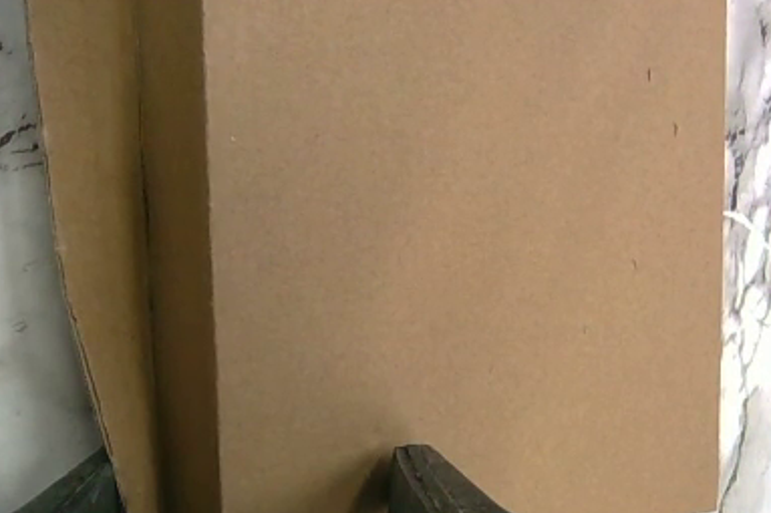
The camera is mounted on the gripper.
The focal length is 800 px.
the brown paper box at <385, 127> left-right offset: Right: 0.023 metres.
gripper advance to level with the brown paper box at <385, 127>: 0.041 metres.
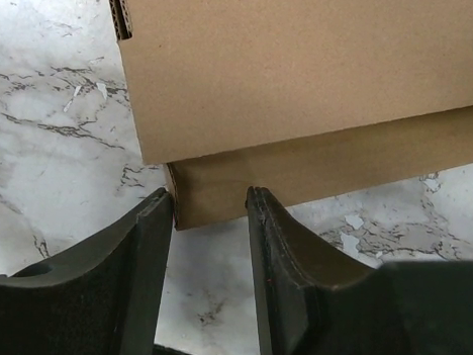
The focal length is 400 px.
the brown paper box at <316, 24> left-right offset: Right: 0.036 metres.
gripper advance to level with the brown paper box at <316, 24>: 0.029 metres.
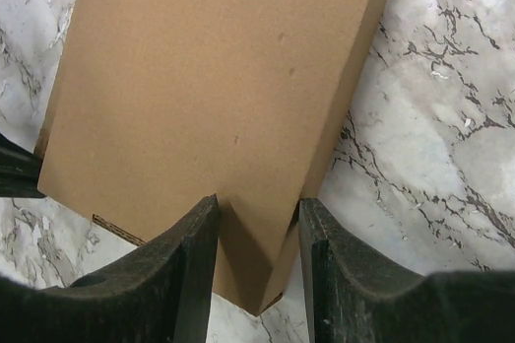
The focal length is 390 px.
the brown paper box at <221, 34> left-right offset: Left: 0.014 metres.
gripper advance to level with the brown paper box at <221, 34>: 0.053 metres.
